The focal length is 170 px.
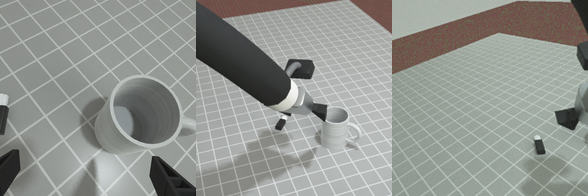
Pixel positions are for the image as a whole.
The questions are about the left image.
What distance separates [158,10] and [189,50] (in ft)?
0.314

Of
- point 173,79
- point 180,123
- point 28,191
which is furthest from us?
point 173,79

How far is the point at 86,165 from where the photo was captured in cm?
20.0

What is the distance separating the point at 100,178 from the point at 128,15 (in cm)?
26.9

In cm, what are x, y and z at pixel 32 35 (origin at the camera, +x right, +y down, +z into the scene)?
(-9.9, -9.5, 25.5)

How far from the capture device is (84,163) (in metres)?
0.200

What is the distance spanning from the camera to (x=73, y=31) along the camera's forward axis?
0.891ft

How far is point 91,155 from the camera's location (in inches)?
8.09

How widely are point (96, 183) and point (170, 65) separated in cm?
20.8

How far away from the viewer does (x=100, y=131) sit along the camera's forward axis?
0.186m

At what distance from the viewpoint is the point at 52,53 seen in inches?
9.82

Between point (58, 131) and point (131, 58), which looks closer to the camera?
point (58, 131)

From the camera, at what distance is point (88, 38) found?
0.891 ft

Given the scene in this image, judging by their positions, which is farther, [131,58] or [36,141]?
[131,58]

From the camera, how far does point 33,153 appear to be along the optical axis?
0.195 metres

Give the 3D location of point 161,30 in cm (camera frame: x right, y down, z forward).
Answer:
(11.1, -11.9, 30.5)

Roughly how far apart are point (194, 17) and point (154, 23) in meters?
0.089

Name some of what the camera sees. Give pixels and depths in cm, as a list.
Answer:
- mug (141, 117): 22.2 cm
